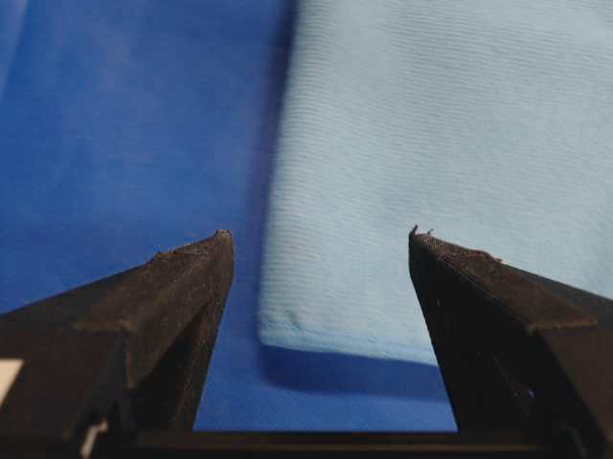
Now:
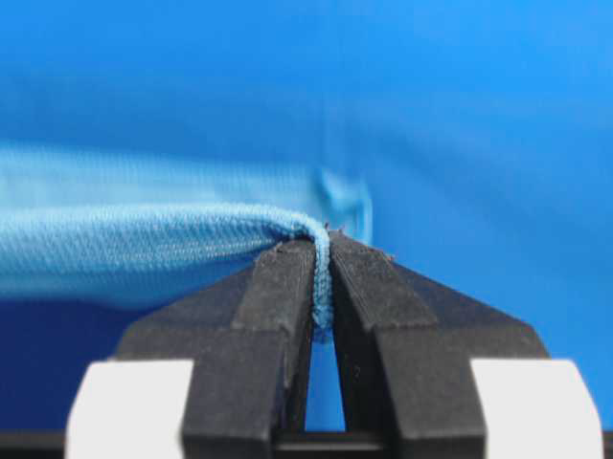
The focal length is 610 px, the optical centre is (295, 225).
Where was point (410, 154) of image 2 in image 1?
out of view
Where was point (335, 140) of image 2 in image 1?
out of view
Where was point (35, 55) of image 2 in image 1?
out of view
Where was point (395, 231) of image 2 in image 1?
out of view
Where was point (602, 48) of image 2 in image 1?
out of view
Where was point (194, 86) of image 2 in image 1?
out of view
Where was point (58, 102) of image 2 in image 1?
out of view
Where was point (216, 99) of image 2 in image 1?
out of view
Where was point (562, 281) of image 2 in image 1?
out of view
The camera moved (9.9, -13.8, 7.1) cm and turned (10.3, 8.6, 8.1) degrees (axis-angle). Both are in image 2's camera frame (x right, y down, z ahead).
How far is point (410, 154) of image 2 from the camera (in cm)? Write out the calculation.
Match in image 1: out of view, so can't triangulate
Depth ≈ 26.6 cm
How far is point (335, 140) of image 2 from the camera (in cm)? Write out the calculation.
Match in image 1: out of view, so can't triangulate
Depth ≈ 26.6 cm
